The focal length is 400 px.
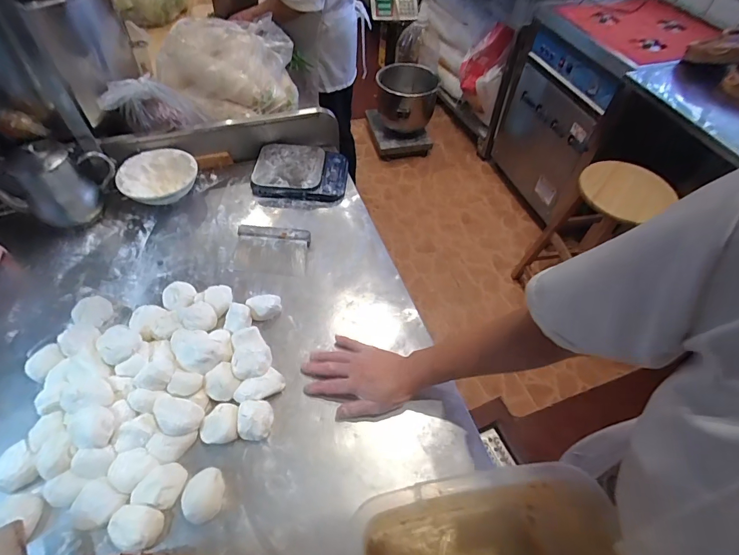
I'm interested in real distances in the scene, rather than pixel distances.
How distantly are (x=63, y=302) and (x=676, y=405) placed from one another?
0.861 meters

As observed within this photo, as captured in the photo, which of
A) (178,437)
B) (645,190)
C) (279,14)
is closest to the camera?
(178,437)

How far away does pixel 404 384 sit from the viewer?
570mm

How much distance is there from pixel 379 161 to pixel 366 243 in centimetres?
150.9

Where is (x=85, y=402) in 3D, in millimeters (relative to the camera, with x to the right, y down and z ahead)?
(-392, 173, 546)

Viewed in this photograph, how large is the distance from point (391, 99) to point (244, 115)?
1320 mm

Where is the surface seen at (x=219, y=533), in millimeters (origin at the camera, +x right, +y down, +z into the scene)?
(-193, 329, 509)

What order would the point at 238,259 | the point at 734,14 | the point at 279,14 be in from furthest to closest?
the point at 734,14 → the point at 279,14 → the point at 238,259

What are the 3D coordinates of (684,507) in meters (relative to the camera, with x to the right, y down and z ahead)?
(0.194, 0.142, 0.243)

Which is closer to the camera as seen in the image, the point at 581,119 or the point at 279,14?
the point at 279,14

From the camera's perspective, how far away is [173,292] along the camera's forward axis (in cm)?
67.9

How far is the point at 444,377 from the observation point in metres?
0.551

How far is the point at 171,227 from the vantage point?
811mm

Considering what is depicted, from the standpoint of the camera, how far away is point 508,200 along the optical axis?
1.994 meters

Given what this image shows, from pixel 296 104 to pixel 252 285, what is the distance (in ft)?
1.789

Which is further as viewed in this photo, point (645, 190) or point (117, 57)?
point (645, 190)

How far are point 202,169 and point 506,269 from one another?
132.0 centimetres

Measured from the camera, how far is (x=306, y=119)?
94.0cm

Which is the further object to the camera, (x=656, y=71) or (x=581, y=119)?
(x=581, y=119)

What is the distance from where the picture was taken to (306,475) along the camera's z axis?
0.548 metres

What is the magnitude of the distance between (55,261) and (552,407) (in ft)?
4.867

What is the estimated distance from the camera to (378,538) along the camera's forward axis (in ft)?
1.643

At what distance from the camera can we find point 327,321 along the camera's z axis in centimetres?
70.2
